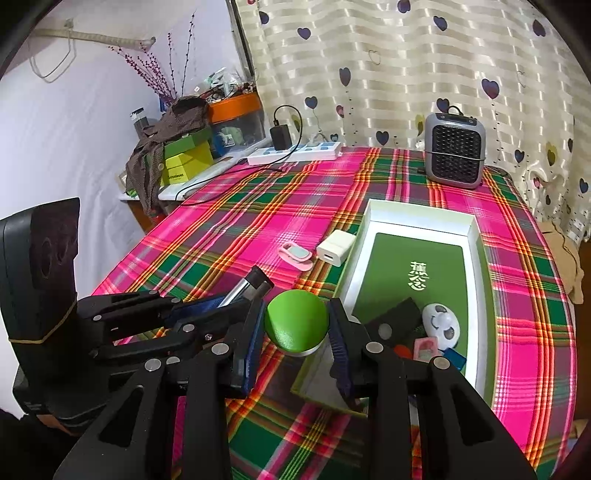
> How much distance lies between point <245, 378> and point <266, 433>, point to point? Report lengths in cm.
12.2 centimeters.
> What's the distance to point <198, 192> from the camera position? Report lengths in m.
0.543 meters.
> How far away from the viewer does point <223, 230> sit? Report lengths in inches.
14.5 inches.
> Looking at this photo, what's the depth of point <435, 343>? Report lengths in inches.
5.2 inches.
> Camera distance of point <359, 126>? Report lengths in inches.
24.5 inches.
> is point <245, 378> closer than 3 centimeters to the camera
No.
